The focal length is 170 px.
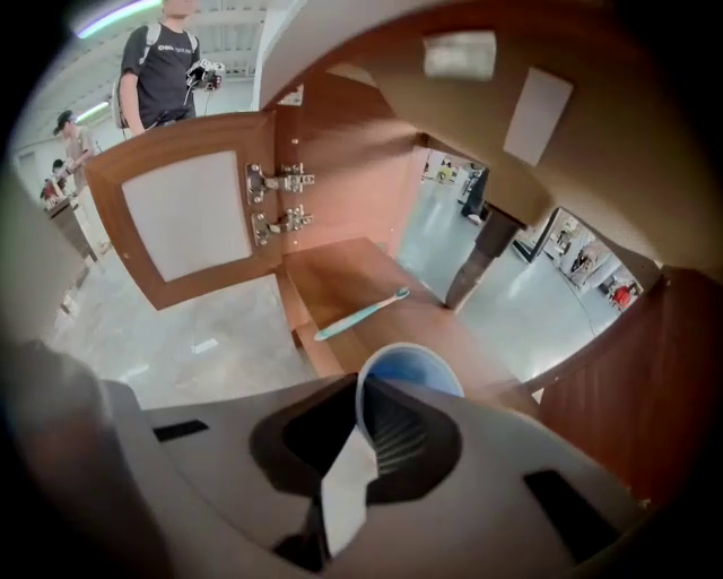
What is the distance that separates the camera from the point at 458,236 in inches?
41.49

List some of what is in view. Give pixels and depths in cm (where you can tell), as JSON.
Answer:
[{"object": "cabinet door", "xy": [189, 215]}, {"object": "teal toothbrush", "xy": [363, 314], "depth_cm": 26.1}, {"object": "blue cup", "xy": [412, 365]}]

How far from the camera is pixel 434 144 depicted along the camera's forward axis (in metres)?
0.312

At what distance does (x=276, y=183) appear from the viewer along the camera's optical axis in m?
0.216

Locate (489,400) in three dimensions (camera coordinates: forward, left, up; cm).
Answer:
(19.2, -18.5, -16.5)

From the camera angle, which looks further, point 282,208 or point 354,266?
point 354,266

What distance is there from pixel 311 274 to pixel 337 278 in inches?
1.96

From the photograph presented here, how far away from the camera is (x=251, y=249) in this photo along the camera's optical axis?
26.7cm

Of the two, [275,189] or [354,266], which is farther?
[354,266]

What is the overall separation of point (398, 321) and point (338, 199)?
25.8 cm

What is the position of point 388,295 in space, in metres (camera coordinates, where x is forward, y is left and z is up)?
(0.303, -0.041, -0.010)

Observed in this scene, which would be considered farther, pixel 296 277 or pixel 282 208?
pixel 296 277

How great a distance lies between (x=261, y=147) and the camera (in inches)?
6.72

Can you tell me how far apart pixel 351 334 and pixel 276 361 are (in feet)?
1.679

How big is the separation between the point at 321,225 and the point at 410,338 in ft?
0.899

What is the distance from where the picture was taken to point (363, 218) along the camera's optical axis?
0.387 m

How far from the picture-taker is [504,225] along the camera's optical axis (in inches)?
5.49

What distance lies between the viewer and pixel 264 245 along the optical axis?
0.916 ft
